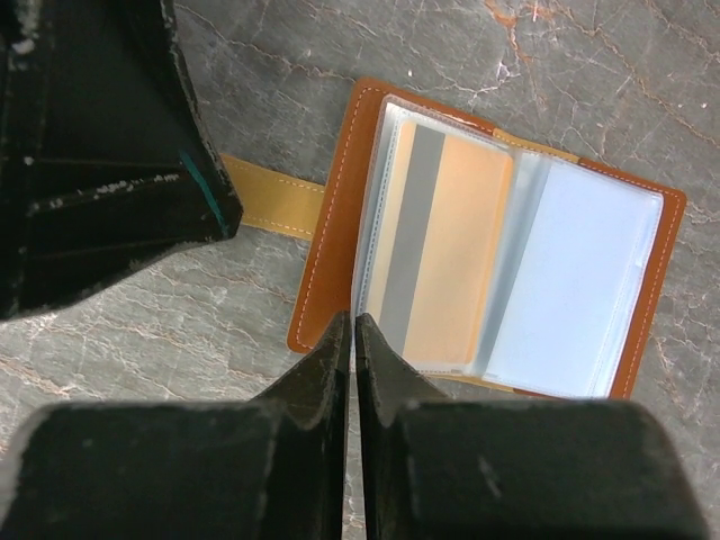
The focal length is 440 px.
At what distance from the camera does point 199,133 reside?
112mm

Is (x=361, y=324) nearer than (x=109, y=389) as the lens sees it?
Yes

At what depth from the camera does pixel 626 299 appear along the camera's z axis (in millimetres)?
192

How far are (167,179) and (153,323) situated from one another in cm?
7.4

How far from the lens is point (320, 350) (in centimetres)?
10.8

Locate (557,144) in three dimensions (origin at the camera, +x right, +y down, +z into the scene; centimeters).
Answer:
(8.4, -5.4, 18.6)

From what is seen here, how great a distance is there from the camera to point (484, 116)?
0.584ft

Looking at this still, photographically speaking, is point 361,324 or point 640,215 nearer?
point 361,324

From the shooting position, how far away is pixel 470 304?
6.88 inches

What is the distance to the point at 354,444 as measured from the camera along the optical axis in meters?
0.091

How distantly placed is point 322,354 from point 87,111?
7.0 centimetres

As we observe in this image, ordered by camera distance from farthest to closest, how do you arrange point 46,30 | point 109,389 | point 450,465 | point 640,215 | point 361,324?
point 640,215 > point 109,389 > point 361,324 > point 46,30 > point 450,465

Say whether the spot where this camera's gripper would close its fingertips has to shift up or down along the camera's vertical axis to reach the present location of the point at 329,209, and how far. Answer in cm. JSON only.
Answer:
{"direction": "up", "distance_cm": 4.1}

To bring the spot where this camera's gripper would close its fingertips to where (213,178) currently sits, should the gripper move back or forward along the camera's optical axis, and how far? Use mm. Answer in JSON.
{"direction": "back", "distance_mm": 23}

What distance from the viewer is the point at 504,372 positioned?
0.183 m

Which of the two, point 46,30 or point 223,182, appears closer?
point 46,30

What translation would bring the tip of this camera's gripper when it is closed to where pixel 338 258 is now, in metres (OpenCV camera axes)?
(-0.006, -0.023, 0.019)

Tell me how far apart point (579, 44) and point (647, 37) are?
3.3cm

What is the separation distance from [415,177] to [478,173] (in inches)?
1.00

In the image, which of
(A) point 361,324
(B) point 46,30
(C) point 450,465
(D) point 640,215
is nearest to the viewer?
(C) point 450,465

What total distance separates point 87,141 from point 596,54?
0.635 feet

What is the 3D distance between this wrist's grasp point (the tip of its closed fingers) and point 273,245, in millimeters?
45

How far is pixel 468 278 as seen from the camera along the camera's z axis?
0.567ft

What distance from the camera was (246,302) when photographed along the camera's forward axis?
0.557ft

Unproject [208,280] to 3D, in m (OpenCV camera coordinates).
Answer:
(-0.056, 0.003, 0.166)

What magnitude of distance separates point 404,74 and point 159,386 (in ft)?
0.501

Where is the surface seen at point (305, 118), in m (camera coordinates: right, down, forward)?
(-0.020, -0.057, 0.165)
